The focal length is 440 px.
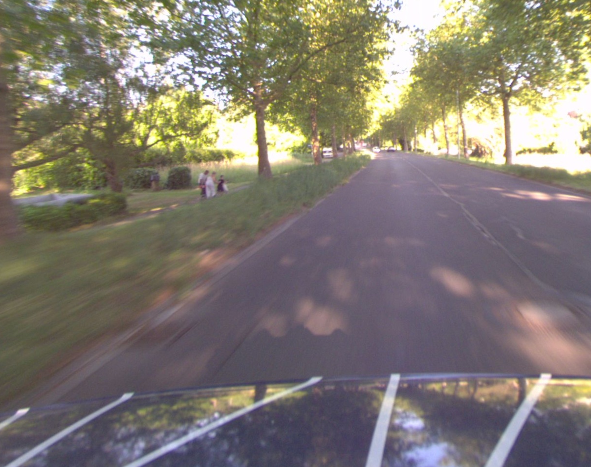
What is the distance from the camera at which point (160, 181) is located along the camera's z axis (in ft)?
109

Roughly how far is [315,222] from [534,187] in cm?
849

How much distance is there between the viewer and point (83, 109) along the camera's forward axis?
735 inches

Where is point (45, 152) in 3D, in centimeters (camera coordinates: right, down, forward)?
(-854, -303, 1789)

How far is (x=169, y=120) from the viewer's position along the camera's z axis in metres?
30.3

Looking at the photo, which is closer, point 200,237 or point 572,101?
point 200,237

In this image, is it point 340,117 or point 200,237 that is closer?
point 200,237

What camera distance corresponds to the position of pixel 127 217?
66.9 feet

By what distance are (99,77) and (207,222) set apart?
981 centimetres

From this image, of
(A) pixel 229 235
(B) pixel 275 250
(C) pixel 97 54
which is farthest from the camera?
(C) pixel 97 54

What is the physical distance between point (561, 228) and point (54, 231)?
1562 cm

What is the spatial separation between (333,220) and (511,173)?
42.4 feet

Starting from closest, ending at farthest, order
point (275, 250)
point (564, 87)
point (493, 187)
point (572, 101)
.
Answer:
point (275, 250), point (493, 187), point (564, 87), point (572, 101)

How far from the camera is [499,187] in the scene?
14.5 metres

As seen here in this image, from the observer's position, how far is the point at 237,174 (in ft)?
131

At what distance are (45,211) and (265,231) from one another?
36.3ft

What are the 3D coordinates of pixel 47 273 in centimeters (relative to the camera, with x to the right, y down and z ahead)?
(-295, 41, 657)

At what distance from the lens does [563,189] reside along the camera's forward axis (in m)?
12.4

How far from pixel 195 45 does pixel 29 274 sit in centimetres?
1108

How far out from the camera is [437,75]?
1107 inches

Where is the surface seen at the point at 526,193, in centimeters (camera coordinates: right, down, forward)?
(713, -111, 1263)

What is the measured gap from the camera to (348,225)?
31.3ft

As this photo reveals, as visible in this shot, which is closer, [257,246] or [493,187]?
[257,246]
